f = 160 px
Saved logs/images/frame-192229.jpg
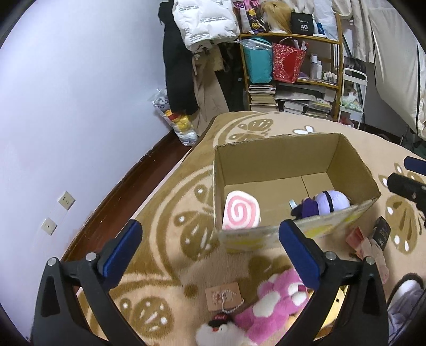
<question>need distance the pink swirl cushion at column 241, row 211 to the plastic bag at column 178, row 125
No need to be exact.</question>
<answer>104 cm</answer>
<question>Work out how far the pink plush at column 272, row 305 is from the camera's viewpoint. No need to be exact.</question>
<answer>14 cm</answer>
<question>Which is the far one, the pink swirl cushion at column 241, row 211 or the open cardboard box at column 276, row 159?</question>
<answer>The open cardboard box</answer>
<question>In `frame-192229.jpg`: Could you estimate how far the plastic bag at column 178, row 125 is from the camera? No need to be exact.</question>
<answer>115 cm</answer>
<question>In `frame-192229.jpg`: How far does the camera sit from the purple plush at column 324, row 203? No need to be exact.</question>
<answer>22 cm</answer>
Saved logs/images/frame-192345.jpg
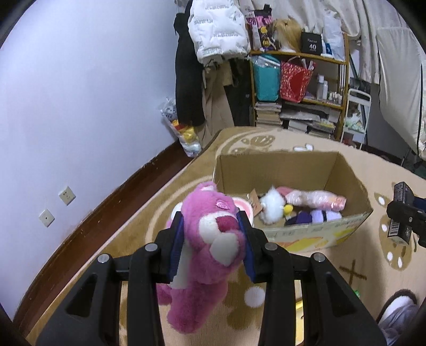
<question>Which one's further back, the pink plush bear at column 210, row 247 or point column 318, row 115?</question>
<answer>Point column 318, row 115</answer>
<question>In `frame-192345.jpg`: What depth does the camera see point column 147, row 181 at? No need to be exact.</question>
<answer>118 cm</answer>
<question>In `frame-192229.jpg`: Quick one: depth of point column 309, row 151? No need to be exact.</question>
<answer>26 cm</answer>
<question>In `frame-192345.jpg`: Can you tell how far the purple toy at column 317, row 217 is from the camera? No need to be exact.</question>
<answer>23 cm</answer>
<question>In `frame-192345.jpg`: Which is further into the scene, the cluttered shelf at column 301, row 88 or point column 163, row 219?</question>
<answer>The cluttered shelf at column 301, row 88</answer>
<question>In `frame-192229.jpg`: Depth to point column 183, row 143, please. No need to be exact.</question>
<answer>130 cm</answer>
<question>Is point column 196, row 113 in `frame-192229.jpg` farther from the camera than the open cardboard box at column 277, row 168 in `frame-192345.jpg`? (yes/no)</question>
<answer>Yes</answer>
